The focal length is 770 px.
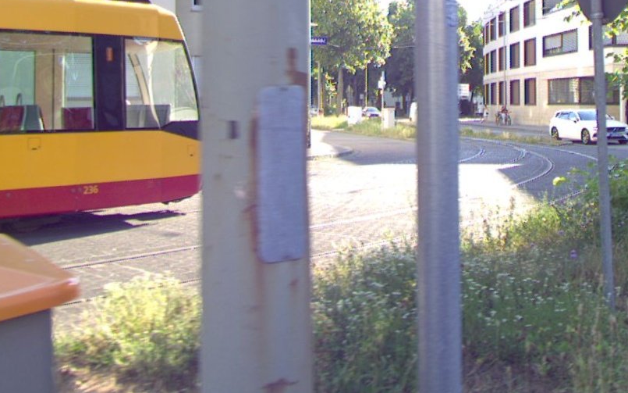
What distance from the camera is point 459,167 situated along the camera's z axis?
64.1ft

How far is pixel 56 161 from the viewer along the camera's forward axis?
9.95 m

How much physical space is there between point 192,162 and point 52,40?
3008 millimetres

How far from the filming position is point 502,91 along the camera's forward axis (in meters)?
69.8

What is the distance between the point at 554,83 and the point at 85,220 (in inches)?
1957

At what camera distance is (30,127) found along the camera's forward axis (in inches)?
477

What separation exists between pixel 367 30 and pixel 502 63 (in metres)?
12.7

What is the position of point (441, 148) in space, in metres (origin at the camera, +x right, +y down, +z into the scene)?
(4.60, -1.65, 27.95)

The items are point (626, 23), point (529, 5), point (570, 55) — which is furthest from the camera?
point (529, 5)

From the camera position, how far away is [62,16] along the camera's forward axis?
32.3ft

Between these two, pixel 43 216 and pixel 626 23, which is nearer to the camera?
pixel 626 23

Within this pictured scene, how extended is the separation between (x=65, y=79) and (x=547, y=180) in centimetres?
984

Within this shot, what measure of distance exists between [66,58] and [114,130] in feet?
8.31

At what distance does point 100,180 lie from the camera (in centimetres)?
1037

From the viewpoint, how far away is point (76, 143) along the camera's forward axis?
10099 mm

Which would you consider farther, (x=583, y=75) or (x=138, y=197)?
(x=583, y=75)

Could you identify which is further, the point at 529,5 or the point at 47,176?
the point at 529,5

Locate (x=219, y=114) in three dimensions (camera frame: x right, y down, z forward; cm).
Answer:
(-27, -22, 221)

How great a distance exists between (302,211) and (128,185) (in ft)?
8.59

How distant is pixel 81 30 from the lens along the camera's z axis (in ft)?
32.7

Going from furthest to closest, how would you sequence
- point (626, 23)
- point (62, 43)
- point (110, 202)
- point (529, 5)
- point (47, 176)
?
point (529, 5), point (62, 43), point (110, 202), point (47, 176), point (626, 23)

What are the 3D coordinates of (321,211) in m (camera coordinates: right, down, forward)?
(0.11, 0.20, 11.71)

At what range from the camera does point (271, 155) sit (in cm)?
2485
